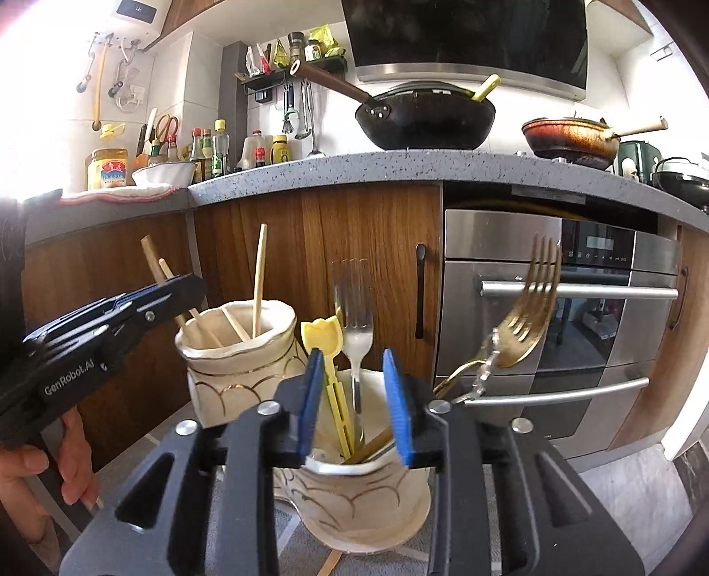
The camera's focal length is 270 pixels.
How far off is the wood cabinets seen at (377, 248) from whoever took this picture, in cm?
The depth is 41.3 centimetres.

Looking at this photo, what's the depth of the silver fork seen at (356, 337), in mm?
It's roughly 165 millimetres from the lens.

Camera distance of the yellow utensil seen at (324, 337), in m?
Depth: 0.159 metres.

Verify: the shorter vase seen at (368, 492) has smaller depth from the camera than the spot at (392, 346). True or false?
true

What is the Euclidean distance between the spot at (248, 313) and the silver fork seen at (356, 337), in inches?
Estimated: 3.4 inches.

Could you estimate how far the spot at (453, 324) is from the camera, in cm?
About 42.1 centimetres from the camera.

